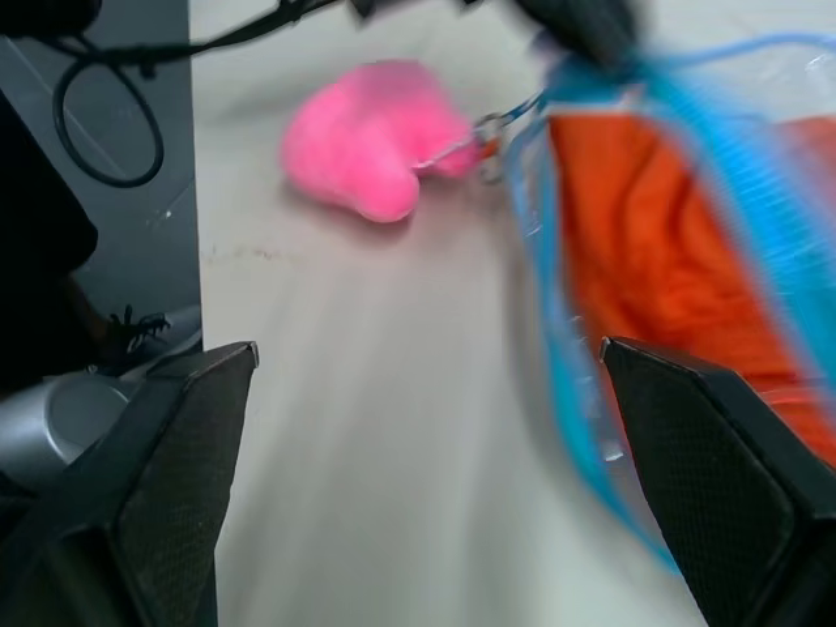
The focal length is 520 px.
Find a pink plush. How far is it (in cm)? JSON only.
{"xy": [358, 143], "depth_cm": 22.6}
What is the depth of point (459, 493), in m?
0.18
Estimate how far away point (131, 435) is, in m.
0.06
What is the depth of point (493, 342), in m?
0.21
